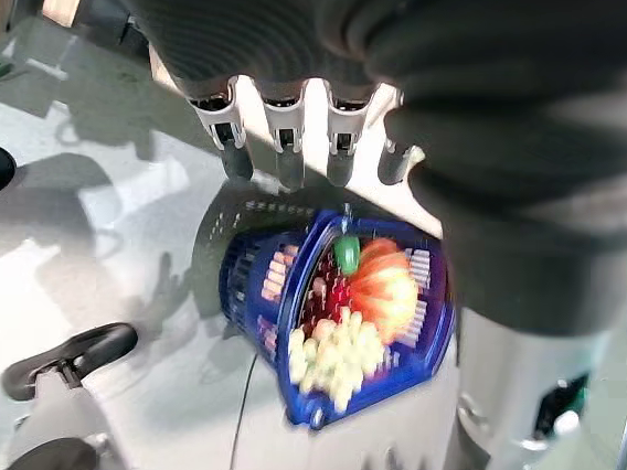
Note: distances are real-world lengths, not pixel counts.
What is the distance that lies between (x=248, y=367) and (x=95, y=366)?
359 millimetres

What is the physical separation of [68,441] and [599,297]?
0.410 meters

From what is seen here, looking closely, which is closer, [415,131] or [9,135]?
[415,131]

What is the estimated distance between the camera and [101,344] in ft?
1.935

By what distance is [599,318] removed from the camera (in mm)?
62

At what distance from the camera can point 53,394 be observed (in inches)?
17.43

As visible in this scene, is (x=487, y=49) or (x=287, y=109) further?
(x=287, y=109)

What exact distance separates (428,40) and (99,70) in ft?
2.245

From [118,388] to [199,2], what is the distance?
0.777 meters

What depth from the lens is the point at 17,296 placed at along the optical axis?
0.557 metres

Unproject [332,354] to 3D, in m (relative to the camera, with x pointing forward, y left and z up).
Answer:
(0.574, -0.032, -0.204)

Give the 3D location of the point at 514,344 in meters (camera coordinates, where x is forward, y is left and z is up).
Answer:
(0.071, -0.042, -0.023)

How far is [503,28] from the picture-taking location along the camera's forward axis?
0.042m

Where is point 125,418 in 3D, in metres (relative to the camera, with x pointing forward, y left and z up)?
(0.677, 0.378, -0.370)

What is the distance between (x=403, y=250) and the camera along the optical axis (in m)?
0.740

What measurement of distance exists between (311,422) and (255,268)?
258mm

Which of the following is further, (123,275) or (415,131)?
(123,275)

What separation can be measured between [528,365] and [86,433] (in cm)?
40.3

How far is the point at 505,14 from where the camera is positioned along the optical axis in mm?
41

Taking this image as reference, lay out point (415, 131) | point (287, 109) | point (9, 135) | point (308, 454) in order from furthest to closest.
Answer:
point (308, 454) > point (9, 135) > point (287, 109) > point (415, 131)

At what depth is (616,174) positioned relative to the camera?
1.95 inches

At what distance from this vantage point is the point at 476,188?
0.062m

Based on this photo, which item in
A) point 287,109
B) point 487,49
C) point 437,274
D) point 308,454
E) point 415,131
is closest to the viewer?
point 487,49
